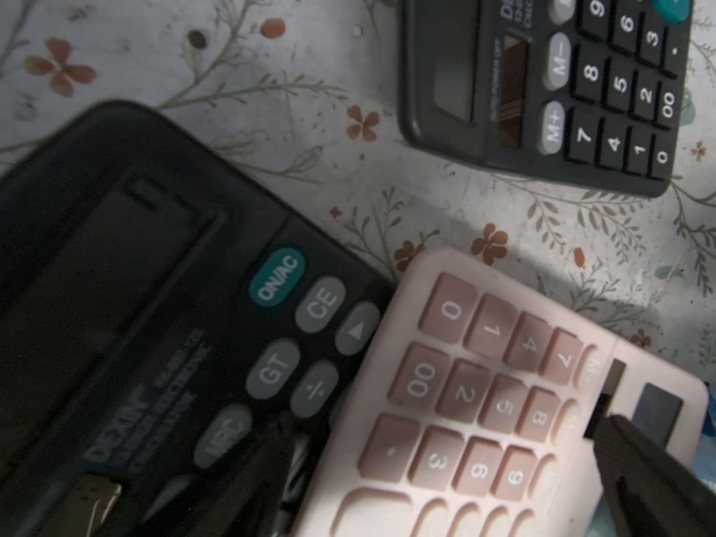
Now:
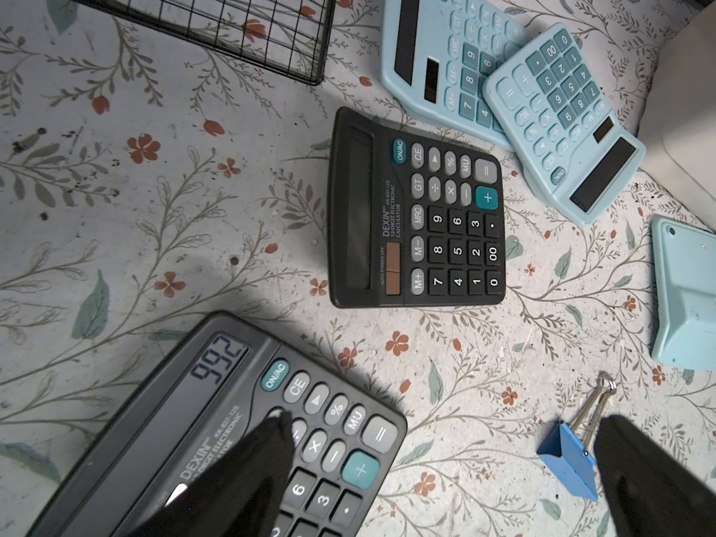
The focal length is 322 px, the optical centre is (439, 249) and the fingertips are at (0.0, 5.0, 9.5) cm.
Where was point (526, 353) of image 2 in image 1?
[671, 281]
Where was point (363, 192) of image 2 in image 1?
out of view
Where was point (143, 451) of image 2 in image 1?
out of view
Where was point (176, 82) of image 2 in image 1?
out of view
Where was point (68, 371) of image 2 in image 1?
out of view
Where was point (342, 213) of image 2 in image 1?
out of view
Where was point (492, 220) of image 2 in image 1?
[676, 41]
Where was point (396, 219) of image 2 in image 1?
out of view
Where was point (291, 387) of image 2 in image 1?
[309, 302]
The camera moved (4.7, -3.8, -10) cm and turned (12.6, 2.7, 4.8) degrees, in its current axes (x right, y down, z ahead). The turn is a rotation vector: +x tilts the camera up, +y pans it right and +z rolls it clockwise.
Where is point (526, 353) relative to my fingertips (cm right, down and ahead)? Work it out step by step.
Same point in image 1: (671, 281)
Lens distortion: small
Corrected for the turn = (671, 281) rotated by (-12.6, -2.7, -4.8) degrees = (662, 333)
Parallax in x = 662 - 526 = 136 px
Pixels from centre = 662 - 439 = 223 px
Depth = (focal length * move right - pixels from centre * move ahead) / parallax = (322 * 4.7 - 223 * (-10)) / 136 = (1513.4 - (-2230)) / 136 = 3743.4 / 136 = 27.5 cm
Right of the camera: about 7.4 cm
Down from the camera: about 8.3 cm
From the fingertips = (right, down, depth) - fingertips = (7.4, 8.3, 27.5) - (0.0, 5.0, 9.5) = (7.4, 3.3, 18.0) cm
Would the fingertips close on that exact spot? no
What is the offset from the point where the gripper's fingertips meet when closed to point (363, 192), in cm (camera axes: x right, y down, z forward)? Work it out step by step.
Same point in image 1: out of view, so can't triangulate
Depth: about 21.1 cm
Right of the camera: about -4.9 cm
Down from the camera: about -3.5 cm
From the fingertips = (right, down, depth) - fingertips = (-4.9, -3.5, 21.1) - (0.0, 5.0, 9.5) = (-4.9, -8.5, 11.6) cm
Would the fingertips close on that exact spot? no
